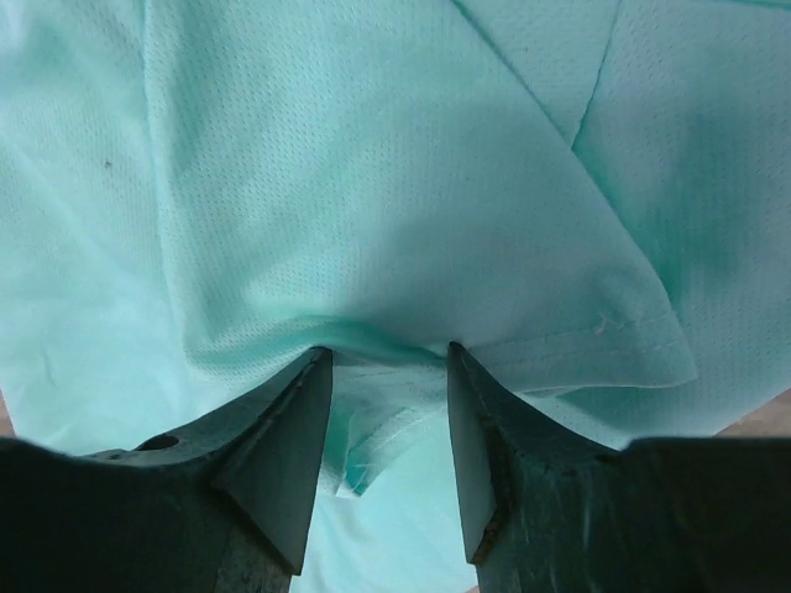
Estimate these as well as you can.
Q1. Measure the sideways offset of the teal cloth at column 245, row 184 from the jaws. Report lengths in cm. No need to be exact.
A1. It comes to 4 cm to the left.

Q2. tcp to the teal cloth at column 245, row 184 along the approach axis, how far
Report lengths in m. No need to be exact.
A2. Approx. 0.02 m.

